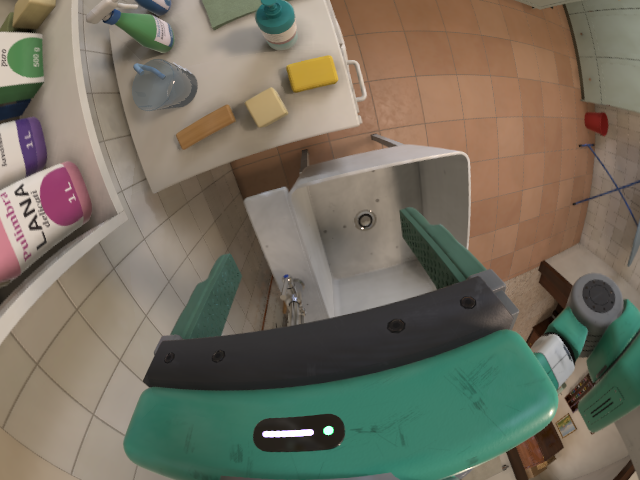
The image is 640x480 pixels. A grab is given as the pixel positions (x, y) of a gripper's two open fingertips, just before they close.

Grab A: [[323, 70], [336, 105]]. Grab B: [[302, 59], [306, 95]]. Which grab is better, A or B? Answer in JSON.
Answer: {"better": "B", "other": "finger_hits_object"}

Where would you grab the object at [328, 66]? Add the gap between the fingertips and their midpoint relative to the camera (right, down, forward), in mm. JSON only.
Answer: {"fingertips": [[306, 58], [317, 92]], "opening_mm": 86, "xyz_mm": [-17, -355, 439]}

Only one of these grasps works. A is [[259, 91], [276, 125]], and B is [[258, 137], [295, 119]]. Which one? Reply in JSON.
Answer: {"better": "A", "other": "slips"}

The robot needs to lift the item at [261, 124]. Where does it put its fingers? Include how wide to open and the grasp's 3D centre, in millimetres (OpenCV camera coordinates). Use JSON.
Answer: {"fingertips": [[249, 118], [285, 98]], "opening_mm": 86, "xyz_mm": [-110, -275, 447]}

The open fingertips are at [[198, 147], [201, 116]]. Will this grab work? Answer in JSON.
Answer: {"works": true}

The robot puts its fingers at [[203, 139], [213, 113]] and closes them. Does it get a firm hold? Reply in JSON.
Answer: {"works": false, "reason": "too_narrow"}

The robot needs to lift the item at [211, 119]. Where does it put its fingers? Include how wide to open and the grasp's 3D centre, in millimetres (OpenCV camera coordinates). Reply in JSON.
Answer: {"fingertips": [[203, 114], [213, 139]], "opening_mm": 66, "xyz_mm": [-257, -260, 476]}

